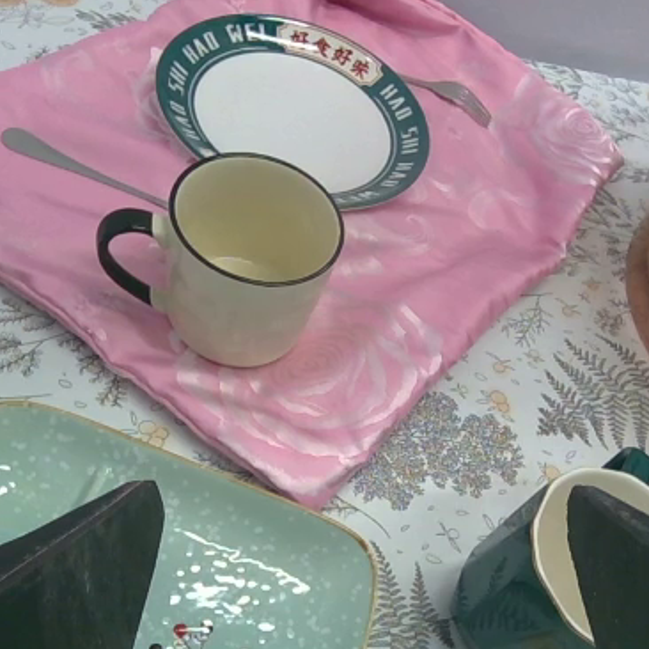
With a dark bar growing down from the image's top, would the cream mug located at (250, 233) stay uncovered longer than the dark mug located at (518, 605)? no
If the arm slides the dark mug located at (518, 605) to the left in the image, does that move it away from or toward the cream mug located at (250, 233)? toward
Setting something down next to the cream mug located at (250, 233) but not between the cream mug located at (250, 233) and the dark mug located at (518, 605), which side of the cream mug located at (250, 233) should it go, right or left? left
